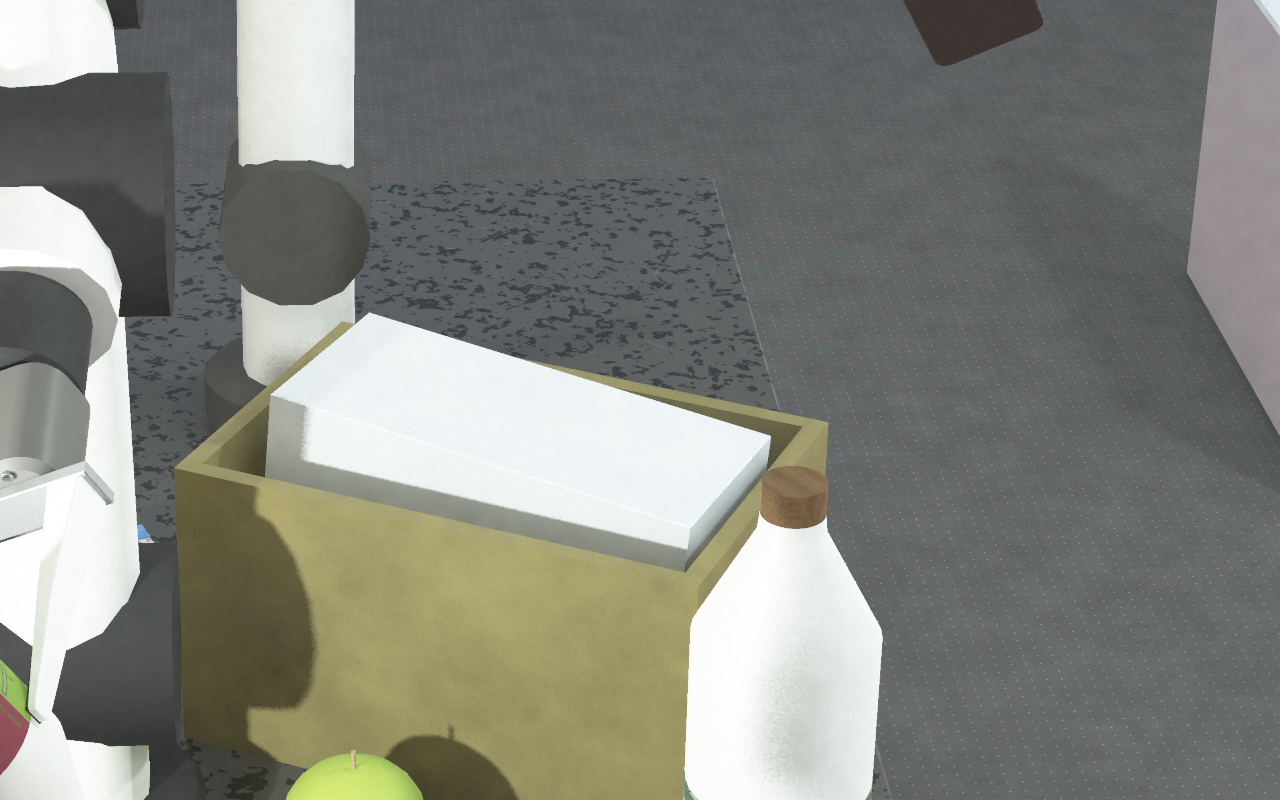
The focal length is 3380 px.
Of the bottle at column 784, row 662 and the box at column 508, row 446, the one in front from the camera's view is the bottle.
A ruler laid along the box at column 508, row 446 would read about 26 cm.
